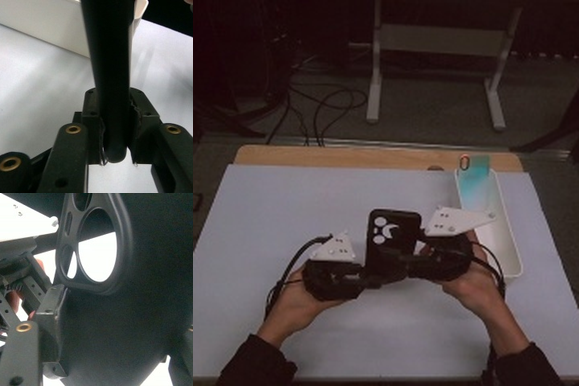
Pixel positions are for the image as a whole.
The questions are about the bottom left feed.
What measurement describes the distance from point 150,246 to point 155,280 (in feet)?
0.037

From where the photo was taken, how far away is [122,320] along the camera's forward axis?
0.236 feet

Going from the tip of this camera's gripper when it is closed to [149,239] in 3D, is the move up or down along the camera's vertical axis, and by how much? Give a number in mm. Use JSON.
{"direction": "up", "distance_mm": 22}

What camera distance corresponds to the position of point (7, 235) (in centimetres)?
11.0

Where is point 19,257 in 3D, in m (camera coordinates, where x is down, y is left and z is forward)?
(-0.029, 0.071, 0.155)

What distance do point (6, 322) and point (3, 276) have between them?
0.041 meters

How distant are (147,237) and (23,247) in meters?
0.114

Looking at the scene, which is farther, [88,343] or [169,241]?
[88,343]

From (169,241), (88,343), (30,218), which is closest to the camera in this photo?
(169,241)

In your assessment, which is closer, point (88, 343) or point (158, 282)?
point (158, 282)

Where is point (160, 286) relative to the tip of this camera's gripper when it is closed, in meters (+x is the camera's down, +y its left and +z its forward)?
(-0.007, -0.023, -0.052)

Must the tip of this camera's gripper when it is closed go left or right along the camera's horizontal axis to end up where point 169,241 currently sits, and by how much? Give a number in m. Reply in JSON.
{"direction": "right", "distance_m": 0.023}

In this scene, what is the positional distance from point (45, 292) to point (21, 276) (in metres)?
0.028

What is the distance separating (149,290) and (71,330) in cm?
6.1

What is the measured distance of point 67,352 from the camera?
0.397 feet

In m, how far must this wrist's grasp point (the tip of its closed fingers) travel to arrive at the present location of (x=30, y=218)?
0.074

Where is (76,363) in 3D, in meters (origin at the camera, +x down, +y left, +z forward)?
(0.050, 0.014, 0.118)

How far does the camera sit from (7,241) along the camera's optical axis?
129 mm

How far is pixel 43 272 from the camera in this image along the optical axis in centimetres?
17.5

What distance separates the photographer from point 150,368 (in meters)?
0.076

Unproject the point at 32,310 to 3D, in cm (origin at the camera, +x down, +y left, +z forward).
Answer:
(2.1, 6.5, 17.1)

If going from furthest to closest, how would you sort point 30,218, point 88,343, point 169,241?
1. point 30,218
2. point 88,343
3. point 169,241

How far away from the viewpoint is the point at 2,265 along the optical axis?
147mm

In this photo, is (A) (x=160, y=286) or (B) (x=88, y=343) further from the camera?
(B) (x=88, y=343)

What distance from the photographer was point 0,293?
147 mm

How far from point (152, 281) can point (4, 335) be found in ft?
0.413

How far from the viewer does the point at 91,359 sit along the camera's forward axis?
10.7cm
